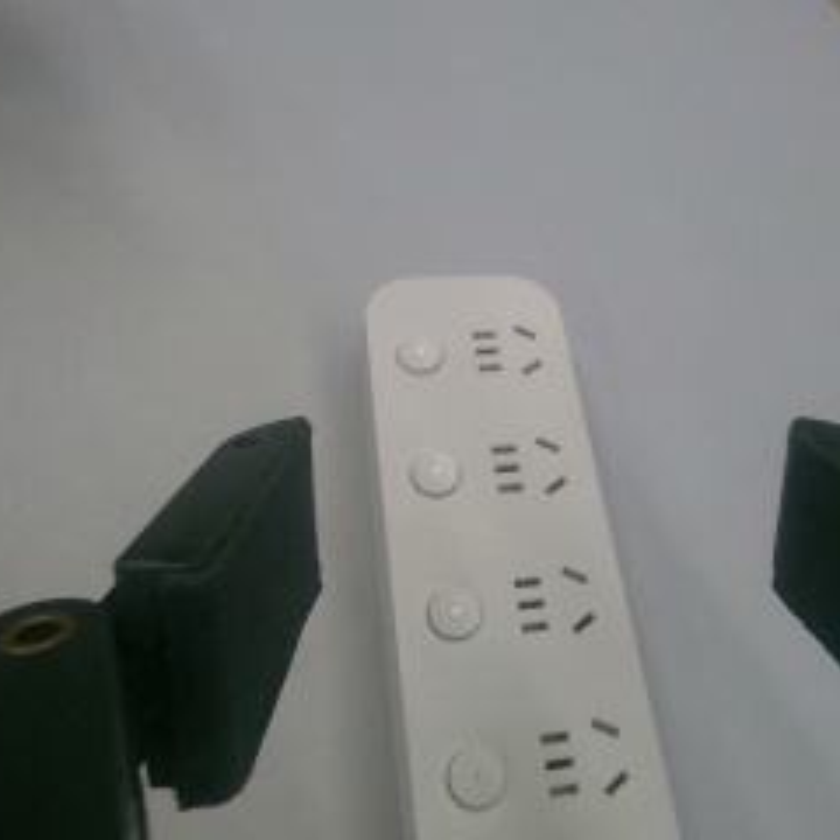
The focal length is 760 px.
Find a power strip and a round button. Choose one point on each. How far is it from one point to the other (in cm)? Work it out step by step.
Power strip: at (530, 750), depth ≈ 19.7 cm
Round button: at (477, 771), depth ≈ 19.2 cm
Offset in the image plane ≈ 1.4 cm
Depth offset = 19.7 − 19.2 = 0.5 cm
Straight-line distance = √(offset in the image plane² + depth offset²) = √(1.4² + 0.5²) = 1.5 cm
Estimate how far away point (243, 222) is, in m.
0.300
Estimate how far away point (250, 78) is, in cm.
33.7
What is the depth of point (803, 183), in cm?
36.8
